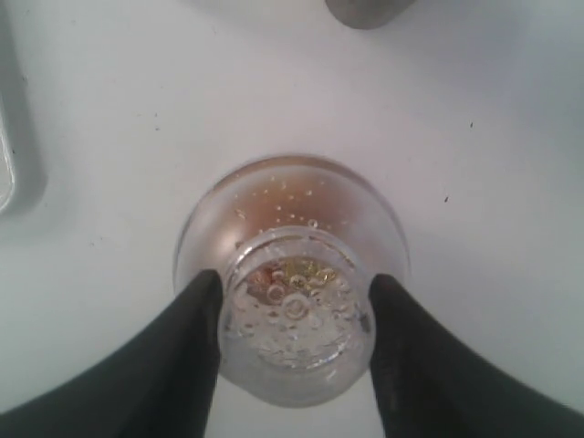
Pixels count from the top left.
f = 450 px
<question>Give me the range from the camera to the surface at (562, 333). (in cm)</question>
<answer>About 33.7 cm.</answer>
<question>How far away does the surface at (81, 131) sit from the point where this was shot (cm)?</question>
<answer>About 30.5 cm.</answer>
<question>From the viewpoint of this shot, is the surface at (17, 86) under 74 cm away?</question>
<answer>Yep.</answer>
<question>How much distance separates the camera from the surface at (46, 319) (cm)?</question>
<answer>About 30.9 cm.</answer>
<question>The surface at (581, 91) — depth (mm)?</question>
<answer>About 329 mm.</answer>
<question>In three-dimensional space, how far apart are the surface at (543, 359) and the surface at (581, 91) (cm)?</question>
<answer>About 19.8 cm.</answer>
